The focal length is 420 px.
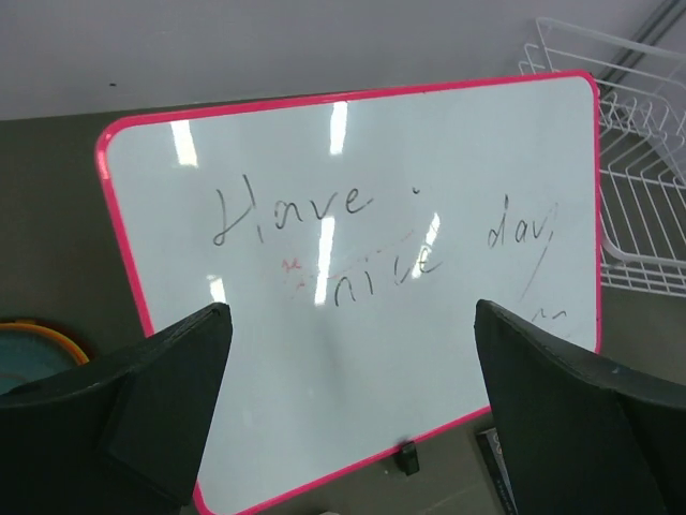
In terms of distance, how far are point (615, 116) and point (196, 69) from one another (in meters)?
0.68

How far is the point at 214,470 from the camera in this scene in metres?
0.31

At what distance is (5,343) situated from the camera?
33.5 cm

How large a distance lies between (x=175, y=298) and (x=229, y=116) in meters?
0.12

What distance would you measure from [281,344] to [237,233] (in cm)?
8.8

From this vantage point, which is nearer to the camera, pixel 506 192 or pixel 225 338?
pixel 225 338

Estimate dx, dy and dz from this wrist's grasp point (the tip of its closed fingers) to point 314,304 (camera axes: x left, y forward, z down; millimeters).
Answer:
(26, 165, 15)

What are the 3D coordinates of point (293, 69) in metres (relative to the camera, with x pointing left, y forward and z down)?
(0.072, 0.539, -0.244)

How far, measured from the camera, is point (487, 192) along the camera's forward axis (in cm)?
35.8

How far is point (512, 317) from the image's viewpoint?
12.5 cm

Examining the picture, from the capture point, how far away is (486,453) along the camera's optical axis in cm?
39.9

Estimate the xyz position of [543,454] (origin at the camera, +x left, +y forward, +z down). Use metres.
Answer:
(-0.044, 0.093, 0.044)

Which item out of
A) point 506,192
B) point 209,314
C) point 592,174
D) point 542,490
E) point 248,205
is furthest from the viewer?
point 592,174

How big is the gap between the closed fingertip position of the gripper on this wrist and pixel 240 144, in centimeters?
17.4

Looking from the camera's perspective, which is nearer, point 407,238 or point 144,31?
point 407,238

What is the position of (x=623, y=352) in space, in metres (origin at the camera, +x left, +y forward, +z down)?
(-0.322, 0.485, 0.110)

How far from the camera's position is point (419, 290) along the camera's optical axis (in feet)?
1.14

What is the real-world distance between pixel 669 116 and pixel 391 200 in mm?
703

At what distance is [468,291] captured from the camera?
0.37 metres

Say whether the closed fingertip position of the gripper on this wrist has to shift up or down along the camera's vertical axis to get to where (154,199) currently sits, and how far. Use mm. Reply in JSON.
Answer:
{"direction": "up", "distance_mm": 56}

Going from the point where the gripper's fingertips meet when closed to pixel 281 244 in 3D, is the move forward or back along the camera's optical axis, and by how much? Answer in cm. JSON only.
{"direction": "forward", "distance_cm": 14.8}

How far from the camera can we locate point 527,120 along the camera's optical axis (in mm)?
363

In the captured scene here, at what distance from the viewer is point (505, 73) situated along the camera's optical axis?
693 mm

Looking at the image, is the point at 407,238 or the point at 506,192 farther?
the point at 506,192

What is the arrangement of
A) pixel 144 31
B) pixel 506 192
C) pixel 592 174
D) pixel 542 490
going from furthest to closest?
pixel 144 31, pixel 592 174, pixel 506 192, pixel 542 490

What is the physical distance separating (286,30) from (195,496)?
480mm

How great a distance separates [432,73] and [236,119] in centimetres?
45.6
